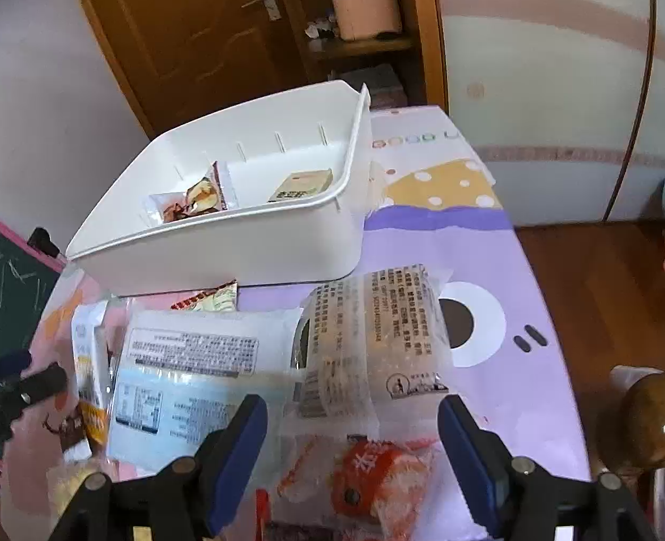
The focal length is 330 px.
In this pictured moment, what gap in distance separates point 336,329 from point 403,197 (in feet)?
0.584

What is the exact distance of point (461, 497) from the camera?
13.5cm

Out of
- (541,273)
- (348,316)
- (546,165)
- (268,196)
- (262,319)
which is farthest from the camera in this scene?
(541,273)

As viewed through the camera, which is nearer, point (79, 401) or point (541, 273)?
point (79, 401)

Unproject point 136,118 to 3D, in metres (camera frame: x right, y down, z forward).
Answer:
(-0.984, -0.798, 1.294)

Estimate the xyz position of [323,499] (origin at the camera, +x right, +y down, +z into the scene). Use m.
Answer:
(-0.006, 0.117, 0.138)

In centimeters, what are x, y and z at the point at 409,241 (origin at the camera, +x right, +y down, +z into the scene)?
(6.3, -2.5, 26.6)

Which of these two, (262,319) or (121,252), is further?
(121,252)

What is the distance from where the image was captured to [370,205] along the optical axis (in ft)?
1.013

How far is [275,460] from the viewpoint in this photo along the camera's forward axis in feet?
0.539

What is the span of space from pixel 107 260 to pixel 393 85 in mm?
1080

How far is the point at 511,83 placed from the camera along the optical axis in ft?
2.267

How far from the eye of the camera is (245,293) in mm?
271

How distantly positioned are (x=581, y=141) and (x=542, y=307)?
3.295ft

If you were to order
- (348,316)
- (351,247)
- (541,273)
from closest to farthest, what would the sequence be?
(348,316)
(351,247)
(541,273)

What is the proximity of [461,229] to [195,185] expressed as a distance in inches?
10.00

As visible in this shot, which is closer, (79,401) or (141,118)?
(79,401)

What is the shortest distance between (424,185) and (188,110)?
1.478 meters

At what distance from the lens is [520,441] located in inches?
5.74

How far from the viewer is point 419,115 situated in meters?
0.426

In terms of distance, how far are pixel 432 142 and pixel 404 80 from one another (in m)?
0.777

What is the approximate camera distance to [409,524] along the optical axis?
0.120 metres

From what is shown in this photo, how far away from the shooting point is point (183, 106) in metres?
1.318
